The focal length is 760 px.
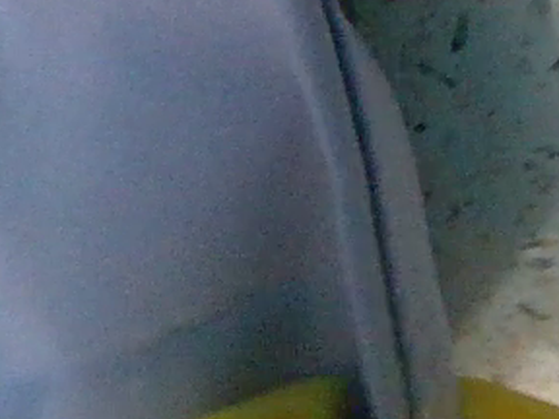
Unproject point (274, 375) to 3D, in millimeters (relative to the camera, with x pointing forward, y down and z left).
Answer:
(106, 22, 0)

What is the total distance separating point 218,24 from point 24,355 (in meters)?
0.07

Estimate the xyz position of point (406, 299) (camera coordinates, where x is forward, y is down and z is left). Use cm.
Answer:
(8.0, 0.9, -1.3)

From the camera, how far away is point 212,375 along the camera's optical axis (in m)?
0.11

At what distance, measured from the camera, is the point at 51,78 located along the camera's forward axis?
11.7cm

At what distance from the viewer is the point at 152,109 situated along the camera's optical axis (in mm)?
109

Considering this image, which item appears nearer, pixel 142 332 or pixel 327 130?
pixel 327 130

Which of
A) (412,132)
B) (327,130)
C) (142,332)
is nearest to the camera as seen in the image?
(327,130)

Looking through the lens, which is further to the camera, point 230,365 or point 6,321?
point 6,321

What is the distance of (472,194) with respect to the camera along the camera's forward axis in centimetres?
10.0

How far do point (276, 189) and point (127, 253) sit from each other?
30 mm

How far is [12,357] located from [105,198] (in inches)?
1.59

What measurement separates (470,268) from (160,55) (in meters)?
0.05

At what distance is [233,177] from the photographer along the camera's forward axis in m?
0.11

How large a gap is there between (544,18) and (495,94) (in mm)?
12

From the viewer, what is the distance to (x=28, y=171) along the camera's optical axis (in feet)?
0.41

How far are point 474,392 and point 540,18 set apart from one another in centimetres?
4.5

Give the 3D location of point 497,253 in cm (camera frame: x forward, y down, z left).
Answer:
(10.1, 0.6, -3.0)

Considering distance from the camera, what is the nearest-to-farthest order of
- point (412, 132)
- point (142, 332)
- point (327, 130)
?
point (327, 130), point (412, 132), point (142, 332)

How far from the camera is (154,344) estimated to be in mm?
122

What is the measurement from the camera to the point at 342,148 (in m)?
0.08

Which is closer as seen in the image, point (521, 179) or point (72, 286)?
point (521, 179)

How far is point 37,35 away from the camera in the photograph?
4.56 inches
